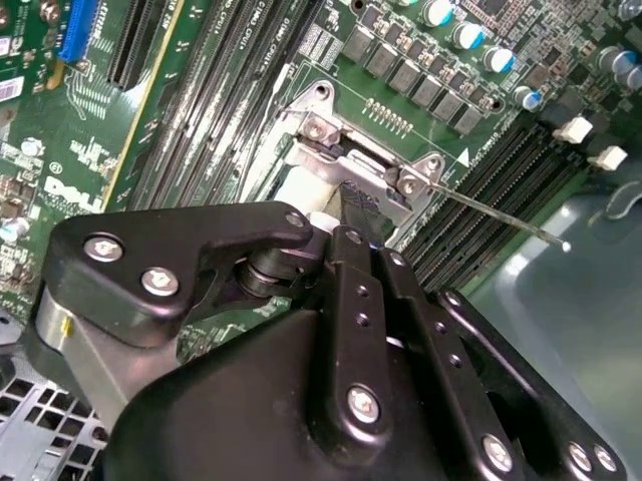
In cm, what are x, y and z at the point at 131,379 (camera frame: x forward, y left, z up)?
(6.3, 3.0, -2.2)

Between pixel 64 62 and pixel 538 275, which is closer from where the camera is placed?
pixel 64 62

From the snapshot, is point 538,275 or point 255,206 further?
point 538,275

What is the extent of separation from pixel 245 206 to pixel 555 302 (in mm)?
138

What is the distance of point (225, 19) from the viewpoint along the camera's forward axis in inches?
5.47

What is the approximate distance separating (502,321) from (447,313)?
0.288 ft

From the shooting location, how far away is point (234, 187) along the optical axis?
0.570ft

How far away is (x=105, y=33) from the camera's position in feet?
0.471

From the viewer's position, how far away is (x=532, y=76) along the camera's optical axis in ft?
0.489

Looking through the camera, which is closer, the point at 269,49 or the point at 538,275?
the point at 269,49

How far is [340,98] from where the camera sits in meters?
0.156

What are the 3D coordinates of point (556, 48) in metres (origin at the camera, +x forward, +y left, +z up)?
(0.146, -0.088, 0.070)

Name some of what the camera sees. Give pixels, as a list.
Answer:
- thin latch lever (501,215)

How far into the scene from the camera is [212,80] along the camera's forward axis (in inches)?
5.91

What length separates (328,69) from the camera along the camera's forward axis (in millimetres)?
150

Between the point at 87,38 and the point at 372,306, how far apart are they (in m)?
0.142

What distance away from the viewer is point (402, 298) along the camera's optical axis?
0.335 feet

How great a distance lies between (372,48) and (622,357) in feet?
0.454
